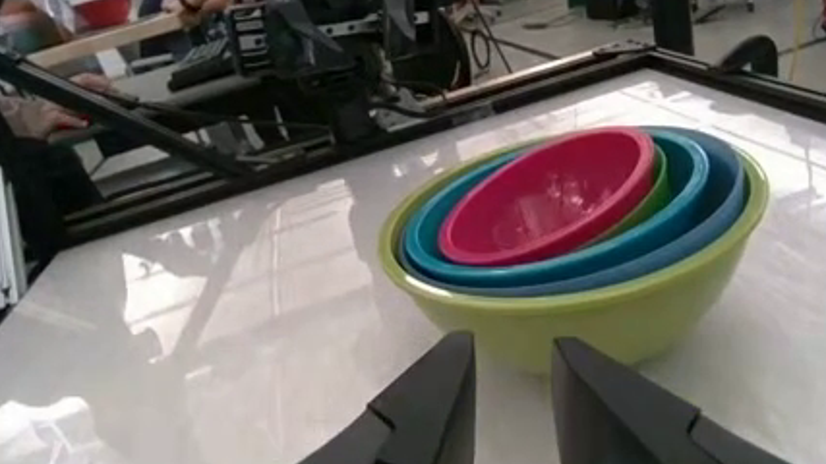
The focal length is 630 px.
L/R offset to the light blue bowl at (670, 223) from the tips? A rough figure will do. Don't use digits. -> Right: eight centimetres
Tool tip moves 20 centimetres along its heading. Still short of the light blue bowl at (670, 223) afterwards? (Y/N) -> N
